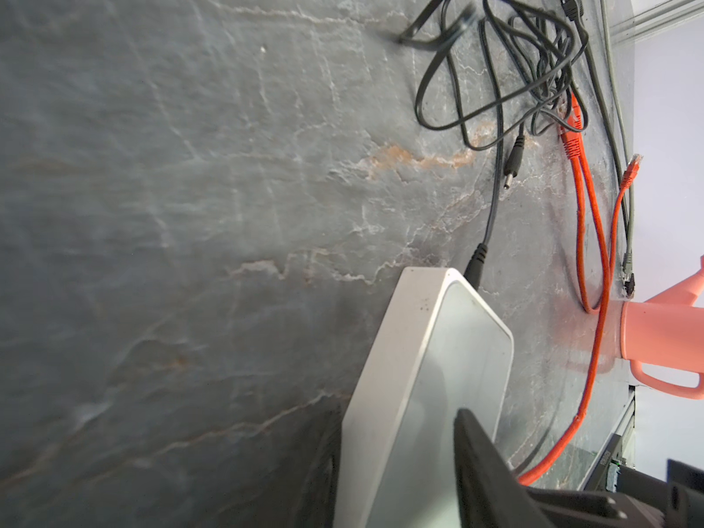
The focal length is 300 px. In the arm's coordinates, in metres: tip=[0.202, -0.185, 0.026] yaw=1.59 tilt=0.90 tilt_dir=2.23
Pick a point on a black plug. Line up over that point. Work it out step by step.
Black plug: pixel (515, 158)
Going straight down, the gripper lands at: (387, 431)
Offset right in the picture: about 0.124 m
Offset up in the picture: about 0.113 m
Picture right, in the arm's axes = (cos(yaw), sin(yaw)) = (cos(1.59), sin(1.59)) = (-0.019, 1.000)
Picture up, in the arm's axes = (-sin(yaw), cos(yaw)) = (-1.000, -0.019)
Move = offset right * picture right + offset up * picture up = 0.124 * (-0.019, 1.000) + 0.113 * (-1.000, -0.019) = (-0.115, 0.122) m
New position = tip + move = (0.202, -0.185) + (-0.115, 0.122) = (0.087, -0.063) m
Length of the move = sqrt((-0.115)^2 + 0.122^2) = 0.168 m
Lined up to begin with (within 0.02 m)? 0.168 >= 0.02, so no
